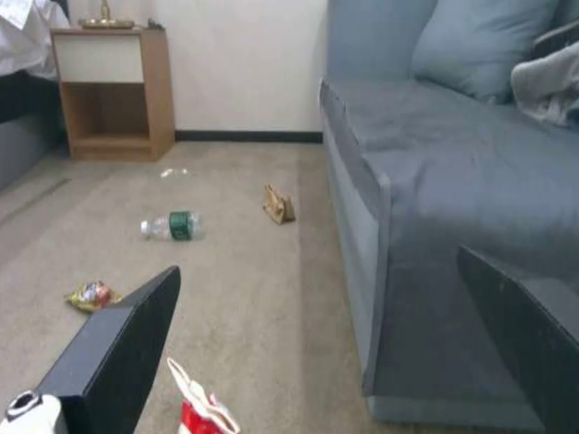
> Estimate the camera's range to the spot at 203,3. In mm, please. Roughly is fine. Tell me briefly.
Roughly 1754 millimetres.
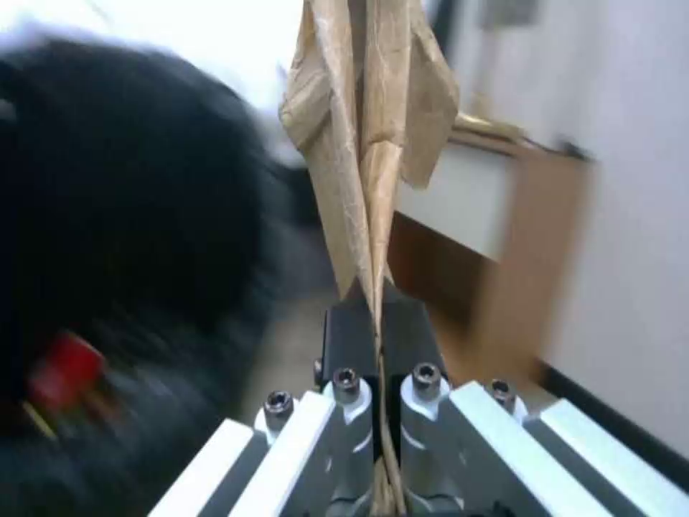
> Estimate the camera's range to the spot at 474,182. In mm, please. Roughly is fine. Tell me briefly.
Roughly 678 millimetres.
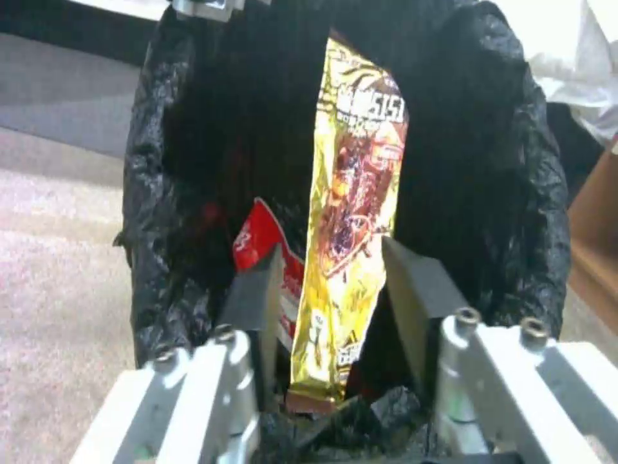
> Estimate the camera's range to the spot at 42,387. In mm, please. Roughly is fine. Tell me briefly.
Roughly 378 millimetres.
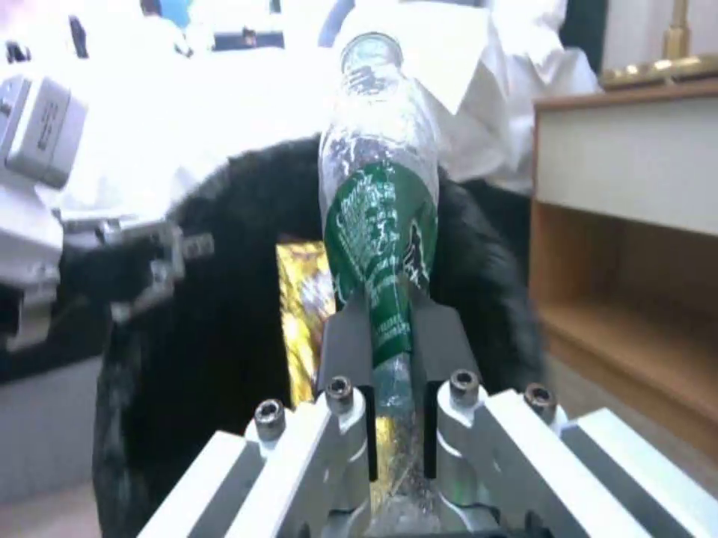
> Estimate the camera's range to the spot at 664,368. In mm, please. Roughly is fine. Tell me briefly.
Roughly 663 millimetres.
